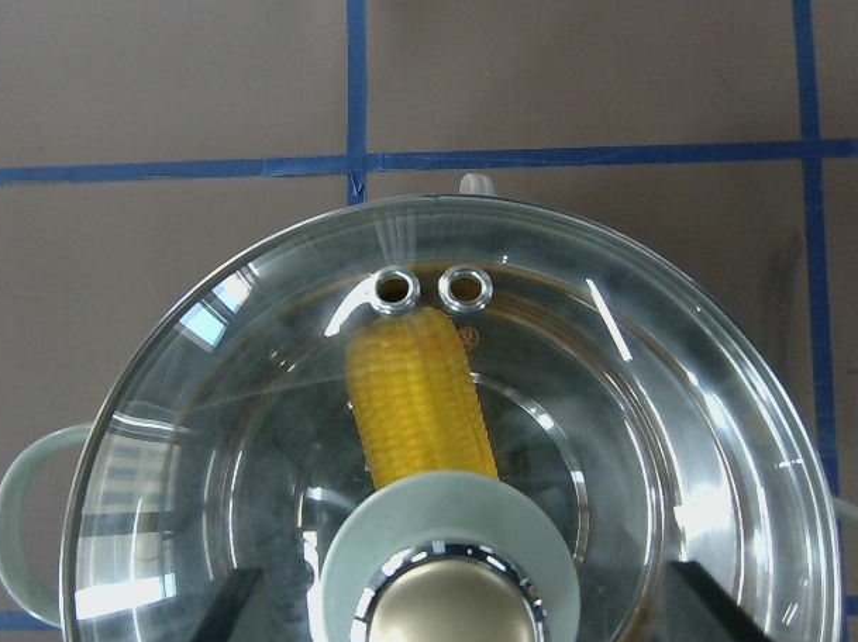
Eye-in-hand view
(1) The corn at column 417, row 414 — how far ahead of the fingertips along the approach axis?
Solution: The corn at column 417, row 414: 0.087 metres.
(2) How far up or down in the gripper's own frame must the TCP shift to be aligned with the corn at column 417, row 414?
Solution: The gripper should go 0.022 metres up.
